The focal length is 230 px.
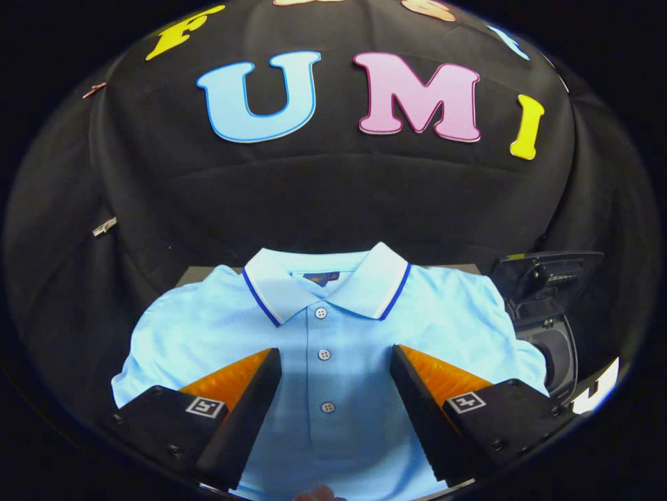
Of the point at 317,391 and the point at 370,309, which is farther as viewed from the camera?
the point at 370,309

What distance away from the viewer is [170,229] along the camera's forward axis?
27.27 inches

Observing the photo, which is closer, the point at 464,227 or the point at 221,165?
the point at 221,165

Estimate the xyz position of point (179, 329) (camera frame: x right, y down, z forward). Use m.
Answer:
(-0.145, 0.082, 0.165)

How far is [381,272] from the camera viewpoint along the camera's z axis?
0.666 ft

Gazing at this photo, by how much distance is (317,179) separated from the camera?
607mm

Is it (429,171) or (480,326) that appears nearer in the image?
(480,326)

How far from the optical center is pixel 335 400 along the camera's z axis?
12.0 cm

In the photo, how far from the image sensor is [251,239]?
0.735m

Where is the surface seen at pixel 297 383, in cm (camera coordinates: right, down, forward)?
(-2.6, 10.6, 13.1)

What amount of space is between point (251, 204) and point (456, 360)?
67.0cm

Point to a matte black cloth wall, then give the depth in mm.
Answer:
(330, 195), 638 mm

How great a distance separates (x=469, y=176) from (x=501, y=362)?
65.6cm

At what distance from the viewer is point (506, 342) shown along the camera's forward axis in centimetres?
13.6

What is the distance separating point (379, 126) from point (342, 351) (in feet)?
1.931

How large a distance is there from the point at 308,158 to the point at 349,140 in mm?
122

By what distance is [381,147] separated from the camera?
0.544 meters

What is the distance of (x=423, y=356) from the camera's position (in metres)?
0.118
